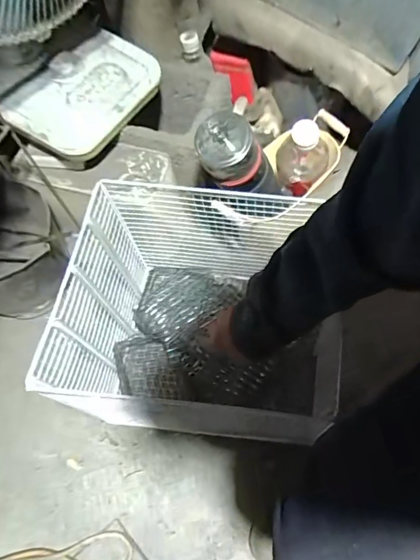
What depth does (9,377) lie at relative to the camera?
73.0 cm

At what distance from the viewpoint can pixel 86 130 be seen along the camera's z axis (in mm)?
689

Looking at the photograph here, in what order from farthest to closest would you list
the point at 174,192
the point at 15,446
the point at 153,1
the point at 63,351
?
1. the point at 153,1
2. the point at 15,446
3. the point at 174,192
4. the point at 63,351

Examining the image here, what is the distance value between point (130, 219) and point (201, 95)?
0.306 metres

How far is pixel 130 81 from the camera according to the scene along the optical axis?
2.408 feet

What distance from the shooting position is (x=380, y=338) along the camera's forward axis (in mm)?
533

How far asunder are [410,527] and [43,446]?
25.71 inches

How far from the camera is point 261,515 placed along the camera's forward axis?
546mm

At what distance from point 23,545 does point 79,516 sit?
84 millimetres

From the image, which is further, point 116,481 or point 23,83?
point 23,83

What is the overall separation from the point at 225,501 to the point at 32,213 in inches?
24.16

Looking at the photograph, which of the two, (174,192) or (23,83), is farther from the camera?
(23,83)

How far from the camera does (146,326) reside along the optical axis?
2.425 ft

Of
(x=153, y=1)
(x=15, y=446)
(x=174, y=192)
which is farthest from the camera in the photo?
(x=153, y=1)

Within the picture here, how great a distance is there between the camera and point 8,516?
0.618 metres

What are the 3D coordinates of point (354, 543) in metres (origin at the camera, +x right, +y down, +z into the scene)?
(0.066, 0.121, 0.160)

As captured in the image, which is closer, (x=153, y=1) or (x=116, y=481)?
(x=116, y=481)

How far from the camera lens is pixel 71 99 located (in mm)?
686

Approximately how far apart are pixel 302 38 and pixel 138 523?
84.5 cm

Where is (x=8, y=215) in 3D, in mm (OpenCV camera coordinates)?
(-370, -110, 841)

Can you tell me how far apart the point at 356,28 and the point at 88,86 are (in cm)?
45.0

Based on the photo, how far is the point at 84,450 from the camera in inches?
25.93

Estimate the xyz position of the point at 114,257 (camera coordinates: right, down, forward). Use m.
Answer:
(-0.141, -0.027, 0.650)
